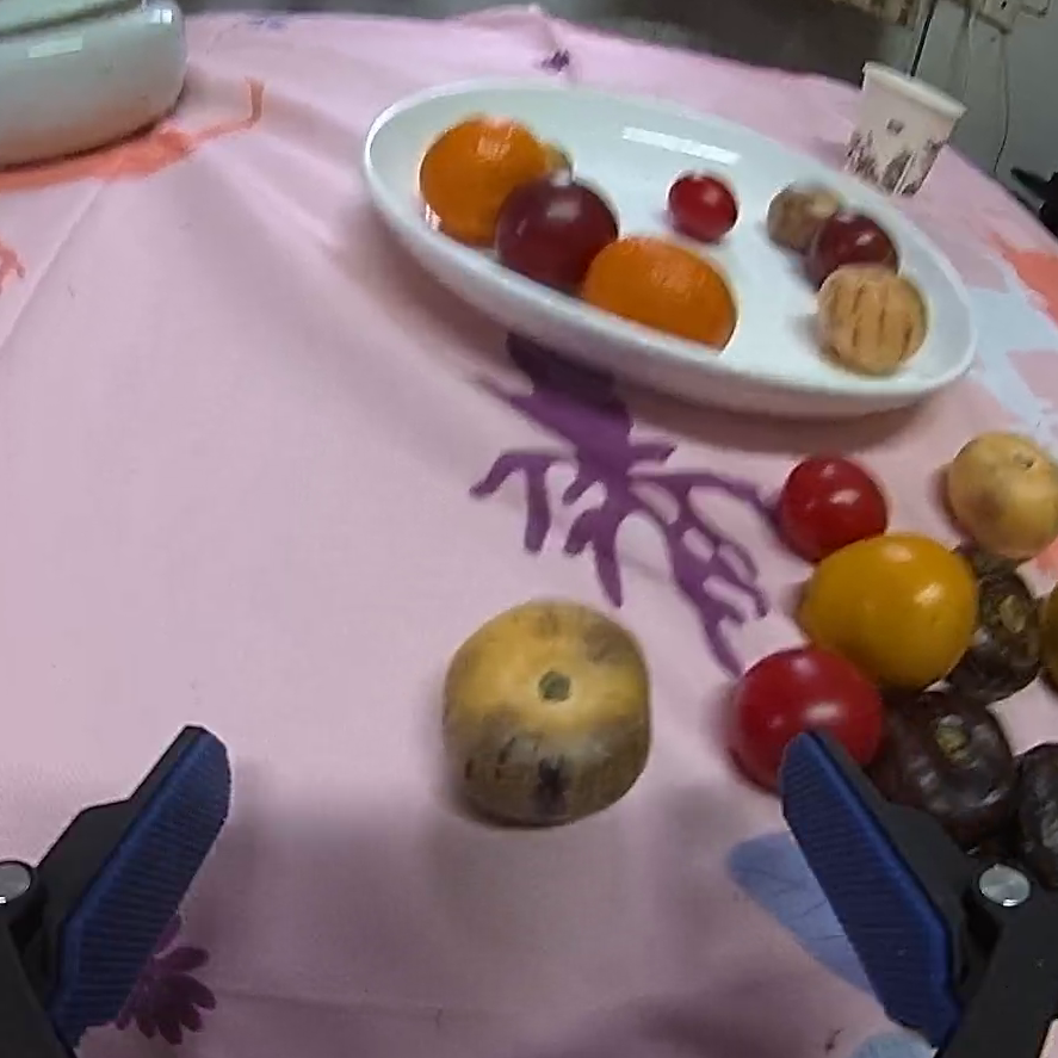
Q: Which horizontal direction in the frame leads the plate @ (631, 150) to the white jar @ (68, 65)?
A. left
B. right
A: A
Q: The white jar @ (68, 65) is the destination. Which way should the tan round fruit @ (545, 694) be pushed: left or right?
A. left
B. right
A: A
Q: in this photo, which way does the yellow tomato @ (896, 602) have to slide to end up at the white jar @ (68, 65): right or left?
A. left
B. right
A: A
